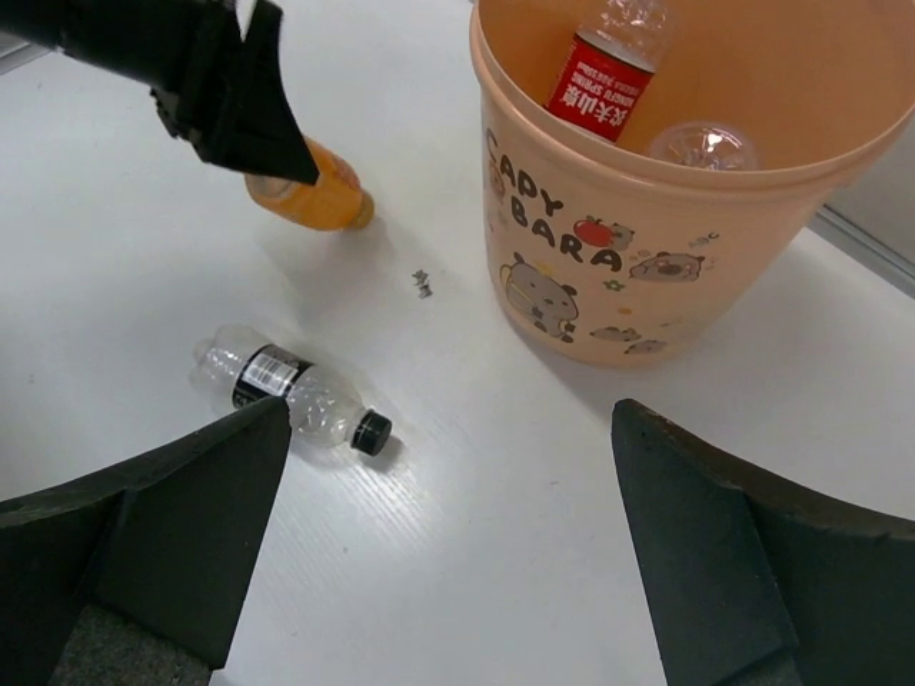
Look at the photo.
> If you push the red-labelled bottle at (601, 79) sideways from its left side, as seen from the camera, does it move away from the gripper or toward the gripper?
away from the gripper
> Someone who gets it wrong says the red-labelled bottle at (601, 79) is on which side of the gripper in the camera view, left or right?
left
